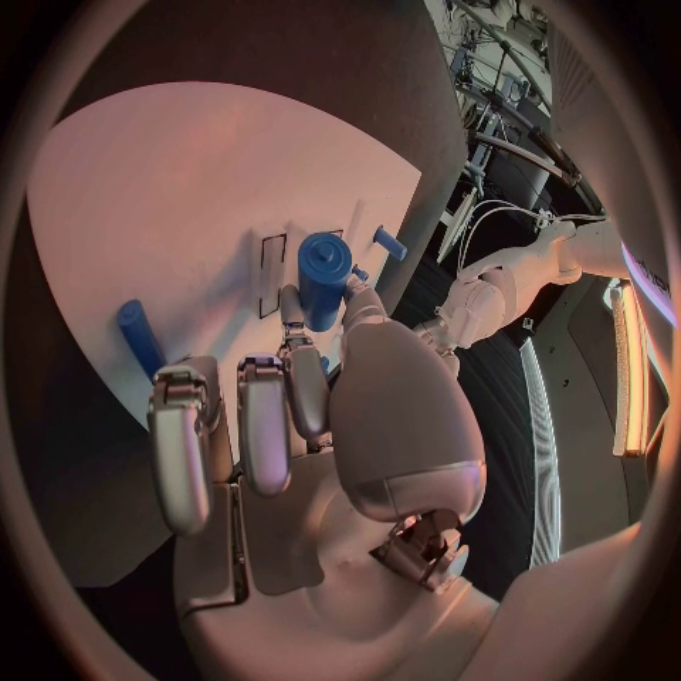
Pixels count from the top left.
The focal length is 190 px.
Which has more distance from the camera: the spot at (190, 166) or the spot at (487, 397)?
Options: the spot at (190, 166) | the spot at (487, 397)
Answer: the spot at (487, 397)
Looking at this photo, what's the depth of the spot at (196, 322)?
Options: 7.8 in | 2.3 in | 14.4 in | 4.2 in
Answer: 4.2 in
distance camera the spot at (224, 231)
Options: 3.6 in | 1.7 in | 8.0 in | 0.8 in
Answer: 3.6 in
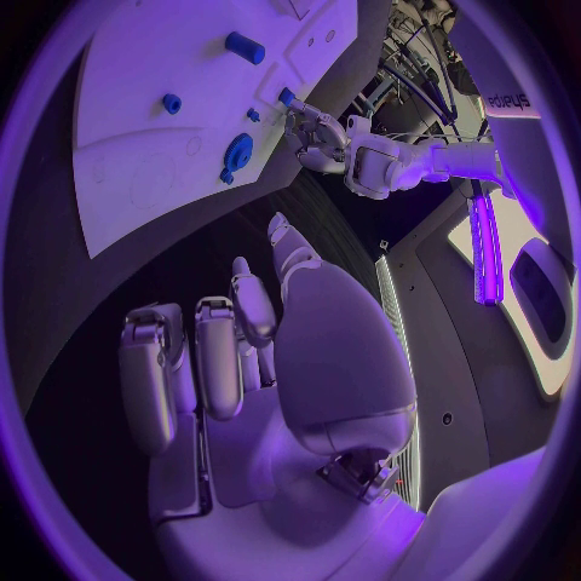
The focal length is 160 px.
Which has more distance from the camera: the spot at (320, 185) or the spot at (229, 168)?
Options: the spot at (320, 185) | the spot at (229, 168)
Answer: the spot at (320, 185)
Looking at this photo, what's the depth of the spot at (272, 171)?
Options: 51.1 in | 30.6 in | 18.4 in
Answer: 18.4 in
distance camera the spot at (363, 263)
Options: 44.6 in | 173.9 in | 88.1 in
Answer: 88.1 in
